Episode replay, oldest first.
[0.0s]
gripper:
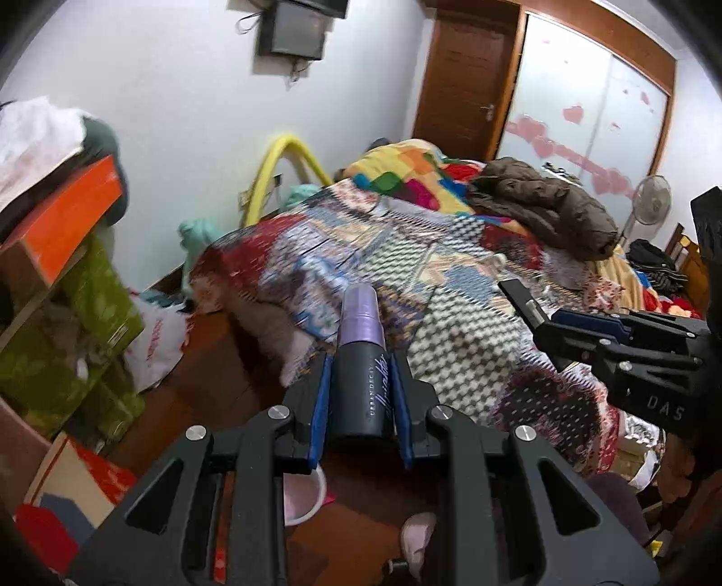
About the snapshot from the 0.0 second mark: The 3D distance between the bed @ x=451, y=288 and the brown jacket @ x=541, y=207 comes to 46 centimeters.
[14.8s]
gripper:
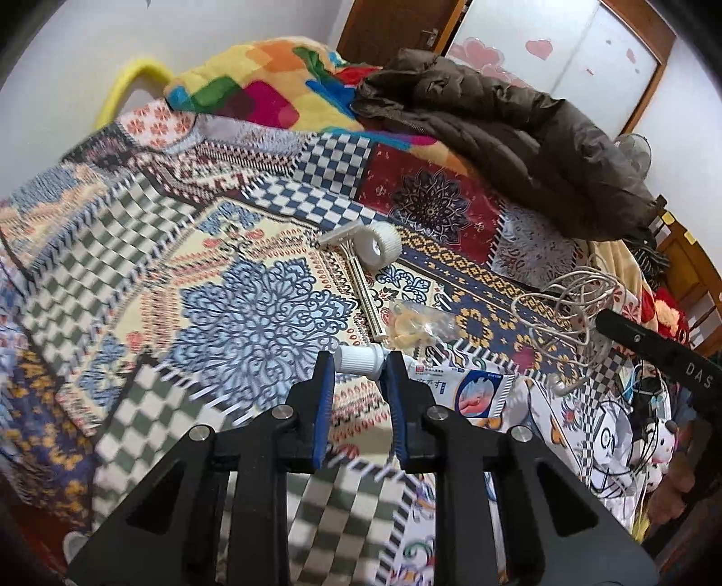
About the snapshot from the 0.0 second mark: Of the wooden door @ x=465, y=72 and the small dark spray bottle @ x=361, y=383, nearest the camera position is the small dark spray bottle.
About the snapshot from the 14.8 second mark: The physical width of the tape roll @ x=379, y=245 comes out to 4 centimeters.
